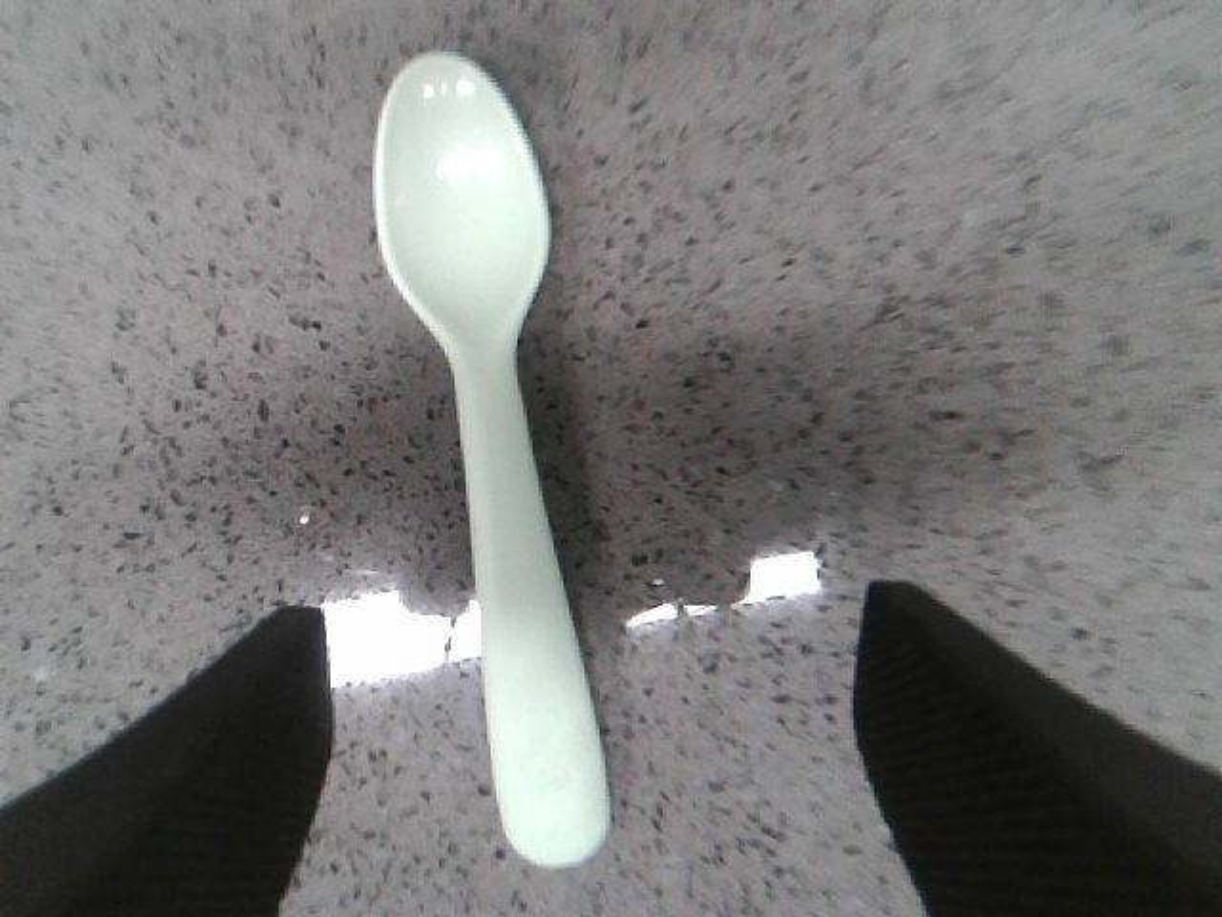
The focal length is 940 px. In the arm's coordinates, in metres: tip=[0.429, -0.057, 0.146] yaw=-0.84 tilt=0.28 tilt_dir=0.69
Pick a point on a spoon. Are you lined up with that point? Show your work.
Spoon: pixel (501, 478)
Where the gripper would land: (574, 522)
Error right in the image ≈ -0.015 m
Error up in the image ≈ 0.011 m
Image right, in the arm's axes = (cos(yaw), sin(yaw)) = (cos(-0.84), sin(-0.84)) = (0.667, -0.745)
Image up, in the arm's axes = (-sin(yaw), cos(yaw)) = (0.745, 0.667)
Move = error right × image right + error up × image up = -0.015 × (0.667, -0.745) + 0.011 × (0.745, 0.667) = (-0.002, 0.019) m
Target = tip + move = (0.429, -0.057) + (-0.002, 0.019) = (0.427, -0.038) m
Distance to move = √((-0.002)² + 0.019²) = 0.019 m
Lined up (within 0.02 m)? 0.019 < 0.02, so yes
